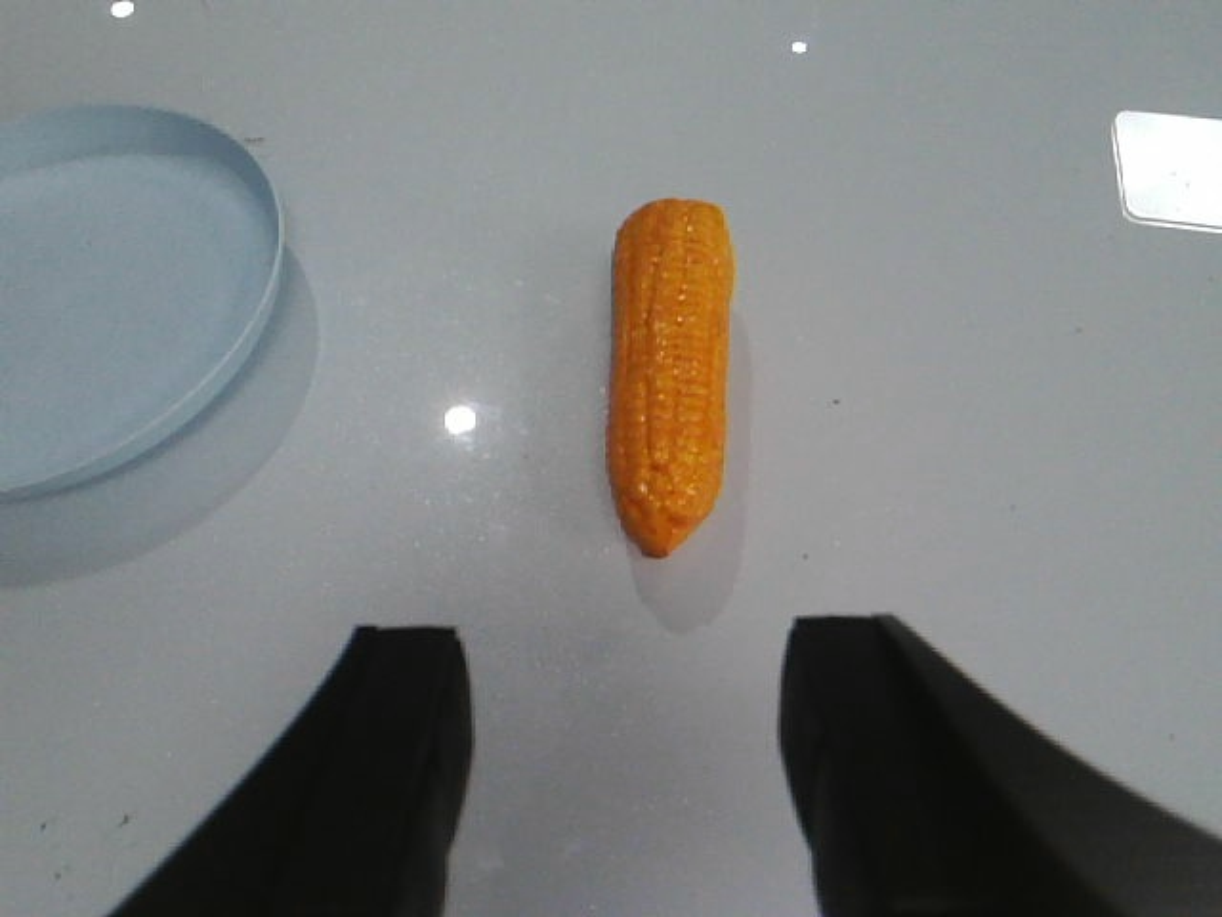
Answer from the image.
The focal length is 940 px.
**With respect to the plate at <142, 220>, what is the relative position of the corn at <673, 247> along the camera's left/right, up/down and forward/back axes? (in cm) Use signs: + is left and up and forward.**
[-21.4, -2.4, -6.7]

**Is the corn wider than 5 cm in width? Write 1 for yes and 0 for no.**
0

